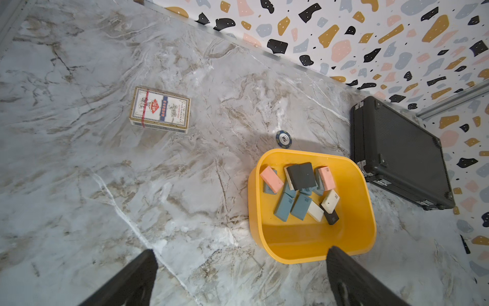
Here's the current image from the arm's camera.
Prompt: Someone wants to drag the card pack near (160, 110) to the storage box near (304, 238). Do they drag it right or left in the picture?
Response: right

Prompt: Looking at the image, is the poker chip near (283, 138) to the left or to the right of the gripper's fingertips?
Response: right

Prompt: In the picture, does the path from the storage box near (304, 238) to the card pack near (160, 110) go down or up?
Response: up

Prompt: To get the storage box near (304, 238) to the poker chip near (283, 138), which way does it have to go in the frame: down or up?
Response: up

